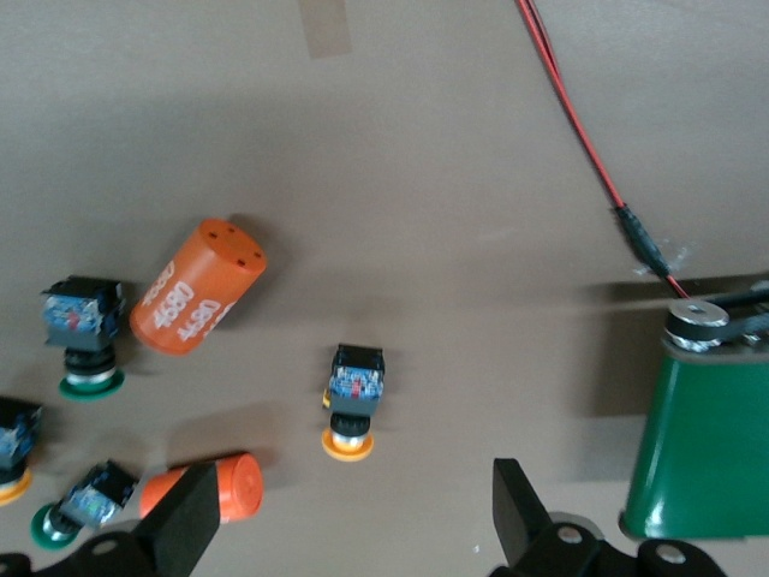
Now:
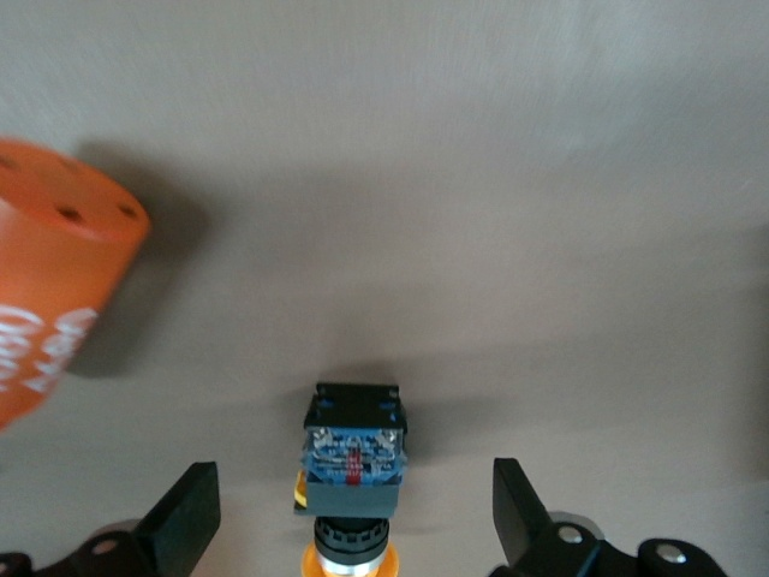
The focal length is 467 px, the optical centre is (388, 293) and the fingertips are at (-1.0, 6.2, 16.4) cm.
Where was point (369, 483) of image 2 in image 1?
[363, 398]
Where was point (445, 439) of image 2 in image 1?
[404, 380]
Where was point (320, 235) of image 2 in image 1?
[350, 269]
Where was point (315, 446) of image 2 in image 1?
[337, 375]
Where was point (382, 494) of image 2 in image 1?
[369, 405]
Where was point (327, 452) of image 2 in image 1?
[343, 379]
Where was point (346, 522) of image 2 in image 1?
[349, 415]
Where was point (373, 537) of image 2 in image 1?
[361, 425]
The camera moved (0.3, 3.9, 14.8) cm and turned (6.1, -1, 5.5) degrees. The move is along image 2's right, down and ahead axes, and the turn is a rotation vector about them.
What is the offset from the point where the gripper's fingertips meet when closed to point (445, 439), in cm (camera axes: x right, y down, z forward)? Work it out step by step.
In image 1: (404, 380)
Lens distortion: small, but the point shifts too little to triangulate reliably
Depth by eye: about 18.9 cm
Right of the camera = (x - centre x) * depth / focal length = (445 - 388) * 18.9 / 467 = 2.3 cm
Down from the camera = (y - centre y) * depth / focal length = (439 - 293) * 18.9 / 467 = 5.9 cm
From the fingertips = (right, down, depth) - fingertips = (2.3, 5.9, 18.9) - (-1.0, 6.2, 16.4) = (3.3, -0.3, 2.5) cm
Would closing now pinch that exact spot? no
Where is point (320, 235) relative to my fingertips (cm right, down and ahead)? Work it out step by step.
In image 1: (350, 269)
Lens distortion: small
Corrected for the turn = (350, 269) rotated by (-6.1, 1, -5.5) degrees = (358, 322)
Disparity in y = 322 - 235 = 87 px
Pixels from centre = 322 - 293 = 29 px
Depth = (focal length * move down - pixels from centre * move ahead) / disparity = (467 * 3.9 - 29 * 14.8) / 87 = (1821.3 - 429.2) / 87 = 1392.1 / 87 = 16.0 cm
Right of the camera = (x - centre x) * depth / focal length = (320 - 388) * 16.0 / 467 = -2.3 cm
Down from the camera = (y - centre y) * depth / focal length = (235 - 293) * 16.0 / 467 = -2.0 cm
From the fingertips = (right, down, depth) - fingertips = (-2.3, -2.0, 16.0) - (-1.0, 6.2, 16.4) = (-1.3, -8.2, -0.4) cm
Would closing now pinch that exact spot? no
